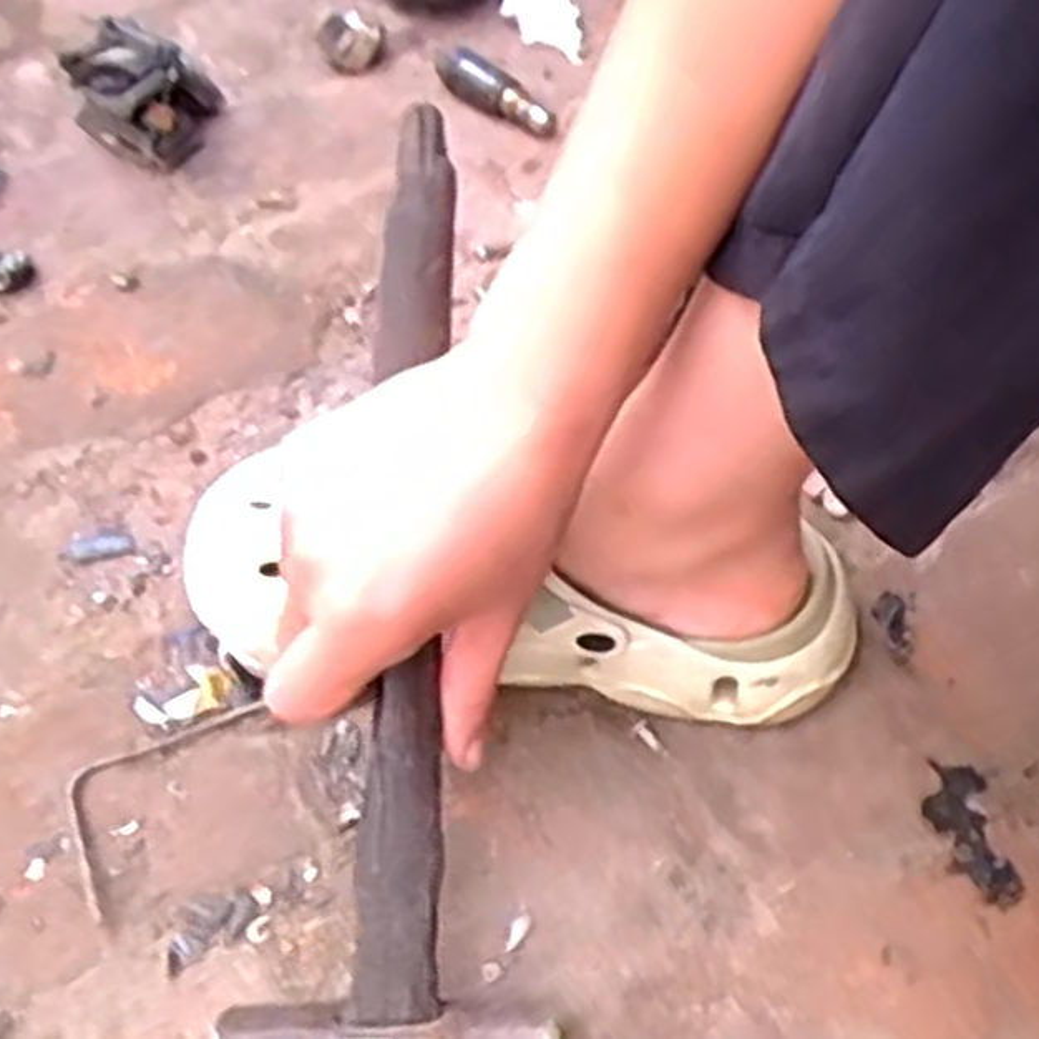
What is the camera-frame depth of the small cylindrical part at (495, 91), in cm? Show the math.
Edge pixels: (435, 56), (556, 131)
Physical size across the line of sight ~ 8.4 cm
Size in pixels = sqrt((556 - 435)**2 + (131 - 56)**2) = 142 px
Focal length ~ 1250 px
Depth = focal length * physical size / size in pixels = 1250 * 8.4 / 142 = 73.9 cm
